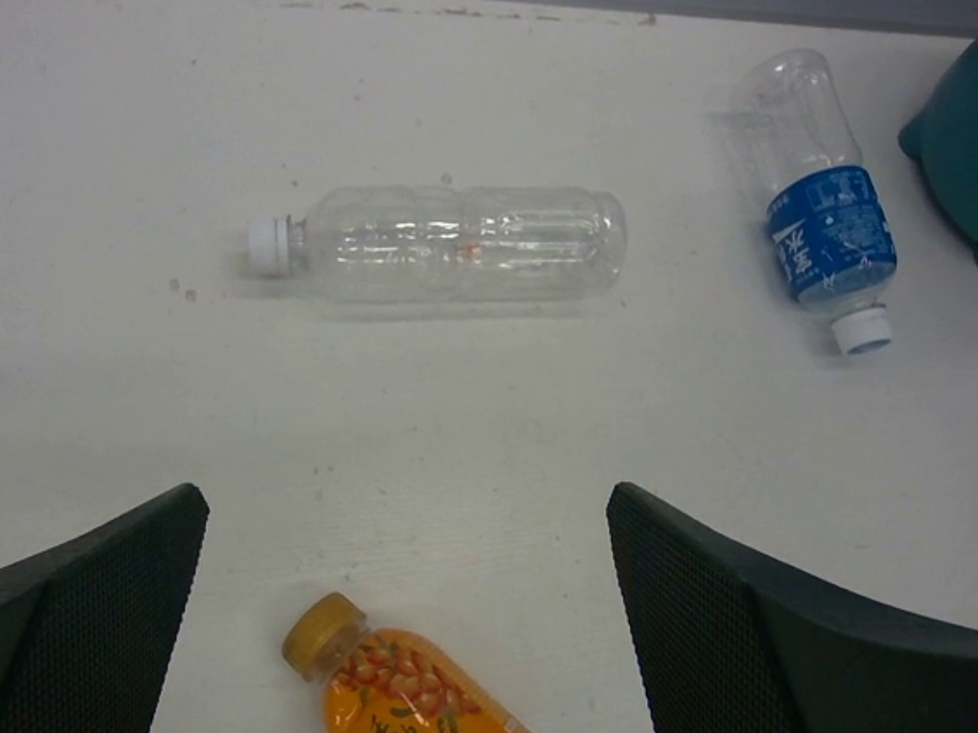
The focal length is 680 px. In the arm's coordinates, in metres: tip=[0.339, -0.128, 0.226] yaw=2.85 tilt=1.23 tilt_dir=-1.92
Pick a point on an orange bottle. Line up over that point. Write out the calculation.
Orange bottle: at (416, 728)
Spot straight below the gripper: (343, 616)
Error right in the image ~ 0.030 m
Error up in the image ~ -0.046 m
Image right, in the arm's axes = (cos(yaw), sin(yaw)) = (cos(2.85), sin(2.85)) = (-0.958, 0.287)
Image up, in the arm's axes = (-sin(yaw), cos(yaw)) = (-0.287, -0.958)
Move = error right * image right + error up * image up = 0.030 * (-0.958, 0.287) + (-0.046) * (-0.287, -0.958) = (-0.016, 0.053) m
Goal = tip + move = (0.339, -0.128) + (-0.016, 0.053) = (0.323, -0.075) m
Distance to move = sqrt((-0.016)**2 + 0.053**2) = 0.055 m
Lined up to begin with (within 0.02 m)? 0.055 >= 0.02, so no
